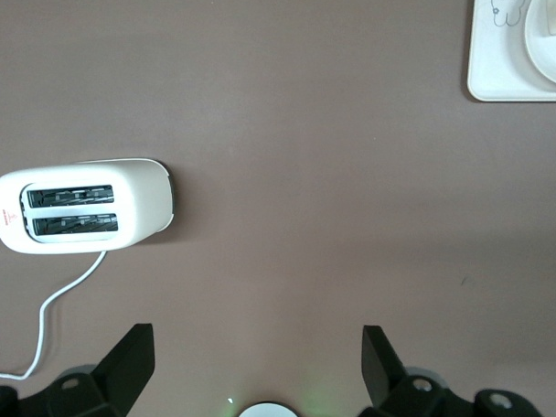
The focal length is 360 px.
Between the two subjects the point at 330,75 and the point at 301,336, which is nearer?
the point at 330,75

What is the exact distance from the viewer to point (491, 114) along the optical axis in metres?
0.607

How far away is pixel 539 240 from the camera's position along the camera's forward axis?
637 millimetres

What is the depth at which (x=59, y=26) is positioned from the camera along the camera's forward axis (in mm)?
615

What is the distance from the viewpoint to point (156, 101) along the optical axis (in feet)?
2.058

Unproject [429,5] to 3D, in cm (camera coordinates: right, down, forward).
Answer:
(25.1, -33.7, 58.6)

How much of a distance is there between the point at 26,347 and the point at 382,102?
0.840m

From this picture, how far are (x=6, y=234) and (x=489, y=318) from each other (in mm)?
833

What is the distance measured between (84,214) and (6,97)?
0.311 metres

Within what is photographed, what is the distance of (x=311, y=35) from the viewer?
60.0 cm

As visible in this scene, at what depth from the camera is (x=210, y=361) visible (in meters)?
0.702

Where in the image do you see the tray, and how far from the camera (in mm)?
(488,75), 595 mm

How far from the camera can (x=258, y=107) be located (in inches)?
24.48

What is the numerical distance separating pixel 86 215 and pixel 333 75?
17.97 inches

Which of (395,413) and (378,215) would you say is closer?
(395,413)

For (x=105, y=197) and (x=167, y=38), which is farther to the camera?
(x=167, y=38)

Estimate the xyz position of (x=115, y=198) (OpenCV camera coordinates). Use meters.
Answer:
(-0.232, -0.014, 0.507)

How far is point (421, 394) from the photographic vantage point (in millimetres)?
99
